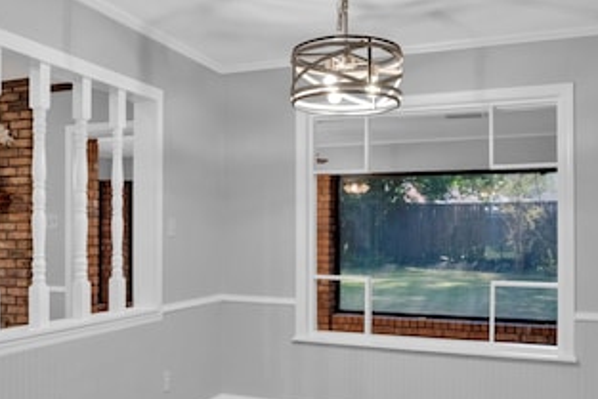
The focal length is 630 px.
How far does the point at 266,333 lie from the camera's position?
454 cm

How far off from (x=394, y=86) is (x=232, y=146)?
211cm

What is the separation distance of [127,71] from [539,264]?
291 cm

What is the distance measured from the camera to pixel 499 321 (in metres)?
4.60

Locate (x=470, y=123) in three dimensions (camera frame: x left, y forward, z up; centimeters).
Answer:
(-120, 455, 53)

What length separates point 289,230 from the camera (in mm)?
4516

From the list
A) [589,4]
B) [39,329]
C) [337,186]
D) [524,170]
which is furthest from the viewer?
[337,186]

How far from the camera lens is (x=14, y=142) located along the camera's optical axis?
5.30 m

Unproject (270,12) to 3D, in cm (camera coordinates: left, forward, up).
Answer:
(17, 360, 104)

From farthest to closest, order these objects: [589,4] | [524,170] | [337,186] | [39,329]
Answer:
[337,186]
[524,170]
[589,4]
[39,329]

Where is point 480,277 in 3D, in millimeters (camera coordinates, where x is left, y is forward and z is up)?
(-1272, 4510, -559)

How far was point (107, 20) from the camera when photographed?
3.51 metres

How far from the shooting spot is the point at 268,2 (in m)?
3.45

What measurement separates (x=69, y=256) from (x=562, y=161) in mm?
3678

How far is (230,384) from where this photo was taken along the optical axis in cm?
461

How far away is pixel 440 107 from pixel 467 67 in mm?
294

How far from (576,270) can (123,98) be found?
114 inches

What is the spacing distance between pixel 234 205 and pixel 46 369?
203 centimetres

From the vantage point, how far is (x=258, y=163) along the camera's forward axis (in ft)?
15.2

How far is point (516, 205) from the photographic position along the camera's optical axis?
4.40 meters

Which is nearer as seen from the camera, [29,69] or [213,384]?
[29,69]

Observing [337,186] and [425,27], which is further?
[337,186]
